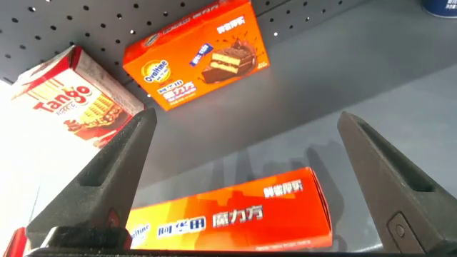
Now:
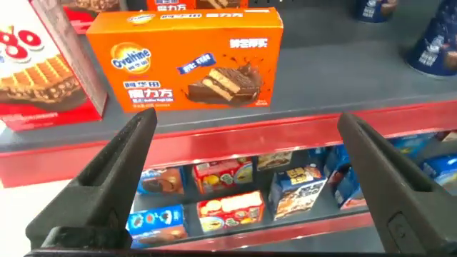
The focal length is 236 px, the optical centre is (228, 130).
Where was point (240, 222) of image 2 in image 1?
out of view
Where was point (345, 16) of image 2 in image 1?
[409, 15]
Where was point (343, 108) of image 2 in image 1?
hidden
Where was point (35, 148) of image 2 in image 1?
out of view
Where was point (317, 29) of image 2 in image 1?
[369, 59]
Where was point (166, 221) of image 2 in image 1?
out of view
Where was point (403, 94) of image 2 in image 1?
out of view
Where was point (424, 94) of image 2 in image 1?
out of view
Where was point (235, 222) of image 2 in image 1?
out of view
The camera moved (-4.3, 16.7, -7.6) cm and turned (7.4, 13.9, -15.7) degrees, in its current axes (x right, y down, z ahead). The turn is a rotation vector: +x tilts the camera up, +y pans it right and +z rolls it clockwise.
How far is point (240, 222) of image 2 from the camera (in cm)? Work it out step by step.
In image 1: out of view, so can't triangulate
Estimated depth: about 56.2 cm
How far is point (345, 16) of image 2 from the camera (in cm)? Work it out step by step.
In image 1: (409, 15)
Lens distortion: small
With the camera's turn undone = (409, 15) rotated by (-7.4, -13.9, 15.7) degrees = (342, 100)
Disparity in y = 100 - 16 = 84 px
Pixels from centre = 100 - 130 = -30 px
Depth = (focal length * move down - pixels from centre * move ahead) / disparity = (236 * 16.7 - (-30) * (-7.6)) / 84 = (3941.2 - 228) / 84 = 3713.2 / 84 = 44.2 cm
